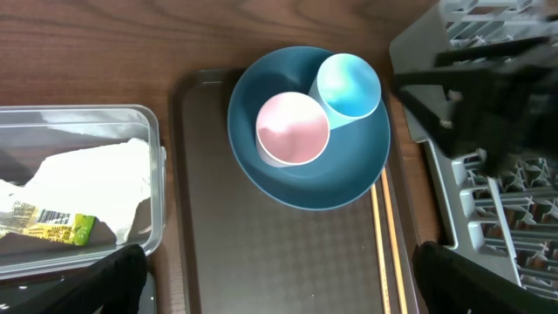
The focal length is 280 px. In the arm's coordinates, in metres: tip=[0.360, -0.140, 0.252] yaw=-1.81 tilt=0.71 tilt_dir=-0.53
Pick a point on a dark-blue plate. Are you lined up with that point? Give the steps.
Dark-blue plate: pixel (318, 186)
Where the gripper would land if it went straight down: (228, 231)
Gap right in the image ≈ 0.111 m
Gap up in the image ≈ 0.057 m
Image right, in the arm's axes = (cos(yaw), sin(yaw)) = (cos(-1.81), sin(-1.81)) = (-0.237, -0.972)
Image up, in the arm's axes = (-sin(yaw), cos(yaw)) = (0.972, -0.237)
Move = gap right · image right + gap up · image up = 0.111 · (-0.237, -0.972) + 0.057 · (0.972, -0.237) = (0.029, -0.121) m
Goal = tip + move = (0.360, -0.140) + (0.029, -0.121) = (0.389, -0.261) m
Length of the move = √(0.029² + (-0.121)²) = 0.124 m
Lined up (within 0.02 m)? 0.124 ≥ 0.02, so no
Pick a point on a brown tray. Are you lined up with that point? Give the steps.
Brown tray: pixel (280, 258)
Where the gripper would land if it went straight down: (228, 231)
Gap right in the image ≈ 0.063 m
Gap up in the image ≈ -0.032 m
Image right, in the arm's axes = (cos(yaw), sin(yaw)) = (cos(-1.81), sin(-1.81)) = (-0.237, -0.972)
Image up, in the arm's axes = (-sin(yaw), cos(yaw)) = (0.972, -0.237)
Move = gap right · image right + gap up · image up = 0.063 · (-0.237, -0.972) + (-0.032) · (0.972, -0.237) = (-0.046, -0.054) m
Goal = tip + move = (0.360, -0.140) + (-0.046, -0.054) = (0.314, -0.194) m
Length of the move = √((-0.046)² + (-0.054)²) = 0.071 m
Lined up (within 0.02 m)? 0.071 ≥ 0.02, so no
